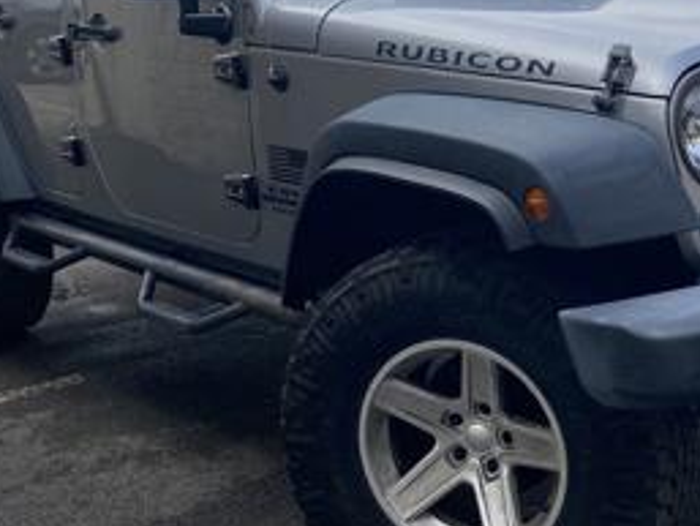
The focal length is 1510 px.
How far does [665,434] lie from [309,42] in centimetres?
141

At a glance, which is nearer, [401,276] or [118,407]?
[401,276]

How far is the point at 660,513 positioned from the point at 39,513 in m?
2.01

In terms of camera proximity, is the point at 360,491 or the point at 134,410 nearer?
the point at 360,491

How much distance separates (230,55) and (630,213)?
59.3 inches

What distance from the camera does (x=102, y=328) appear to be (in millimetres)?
6256

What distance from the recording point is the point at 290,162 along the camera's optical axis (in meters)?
4.07

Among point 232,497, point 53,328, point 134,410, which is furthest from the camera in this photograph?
point 53,328

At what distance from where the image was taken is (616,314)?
2985 millimetres

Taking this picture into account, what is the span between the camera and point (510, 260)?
3.35 m

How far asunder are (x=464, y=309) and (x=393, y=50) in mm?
735

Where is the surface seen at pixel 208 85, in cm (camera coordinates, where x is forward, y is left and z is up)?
(432, 39, 50)

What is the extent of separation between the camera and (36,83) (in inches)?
206

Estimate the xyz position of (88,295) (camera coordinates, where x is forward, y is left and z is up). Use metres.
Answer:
(6.76, 1.12, -0.14)

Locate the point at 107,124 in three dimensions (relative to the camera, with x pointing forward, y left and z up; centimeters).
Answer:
(486, 75, 44)

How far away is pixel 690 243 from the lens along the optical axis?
3208 mm

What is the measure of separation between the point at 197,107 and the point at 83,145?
76cm

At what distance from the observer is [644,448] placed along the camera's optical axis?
319 cm

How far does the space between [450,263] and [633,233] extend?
489 millimetres

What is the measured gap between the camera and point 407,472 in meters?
3.67

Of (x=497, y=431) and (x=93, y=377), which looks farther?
(x=93, y=377)

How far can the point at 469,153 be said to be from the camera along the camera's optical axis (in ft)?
10.6

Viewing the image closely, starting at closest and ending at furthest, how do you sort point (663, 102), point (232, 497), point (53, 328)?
point (663, 102) < point (232, 497) < point (53, 328)
